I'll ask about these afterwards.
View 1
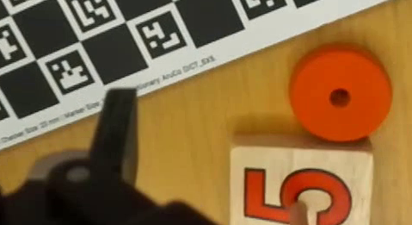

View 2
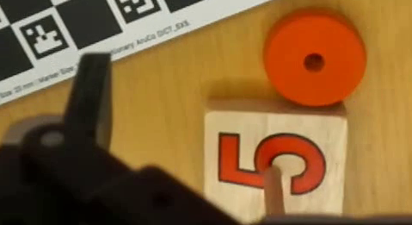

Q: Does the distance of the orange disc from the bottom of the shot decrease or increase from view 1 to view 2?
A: increase
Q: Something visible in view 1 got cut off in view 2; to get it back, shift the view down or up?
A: up
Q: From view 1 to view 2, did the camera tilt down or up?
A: down
